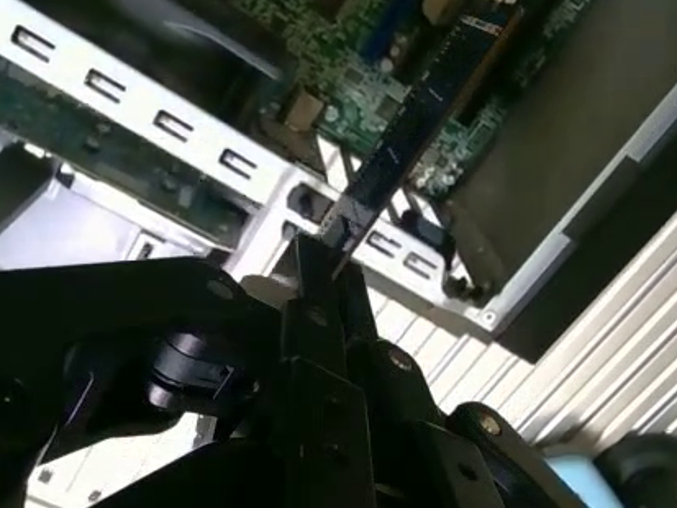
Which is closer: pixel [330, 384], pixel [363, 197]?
In this photo, of pixel [330, 384] and pixel [363, 197], the one closer to the camera is pixel [330, 384].
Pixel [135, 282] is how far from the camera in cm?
The estimated depth of pixel [135, 282] from the camera is 9.9 cm.
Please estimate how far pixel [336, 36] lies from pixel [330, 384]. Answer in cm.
Taking depth into account, pixel [336, 36] and pixel [330, 384] are 27.8 cm apart.
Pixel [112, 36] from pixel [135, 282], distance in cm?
Taking depth into account, pixel [112, 36] and pixel [135, 282] are 12.6 cm apart.
